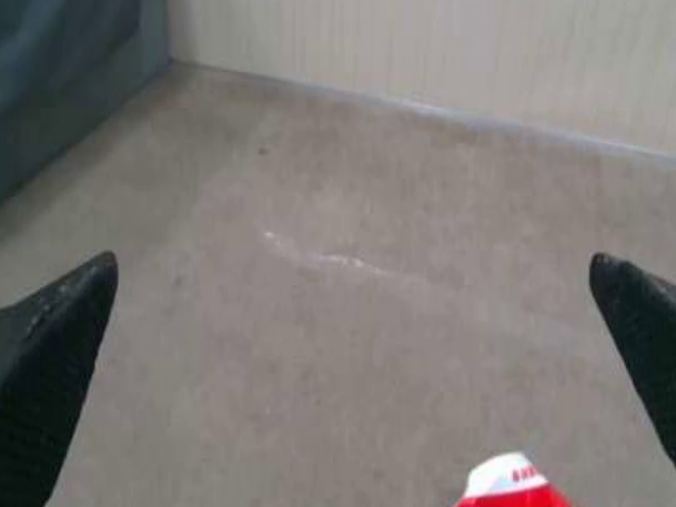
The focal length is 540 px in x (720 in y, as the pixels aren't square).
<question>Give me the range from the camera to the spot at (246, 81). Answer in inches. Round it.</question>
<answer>44 inches</answer>
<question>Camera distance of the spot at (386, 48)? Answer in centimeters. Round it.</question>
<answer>105 centimeters</answer>
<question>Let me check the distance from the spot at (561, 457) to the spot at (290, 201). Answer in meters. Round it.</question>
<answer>0.46 meters</answer>
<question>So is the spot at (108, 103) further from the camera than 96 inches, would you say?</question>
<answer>No</answer>
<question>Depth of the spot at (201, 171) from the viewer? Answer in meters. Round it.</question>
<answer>0.88 meters</answer>
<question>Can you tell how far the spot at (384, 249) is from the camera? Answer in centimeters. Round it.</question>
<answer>76 centimeters</answer>
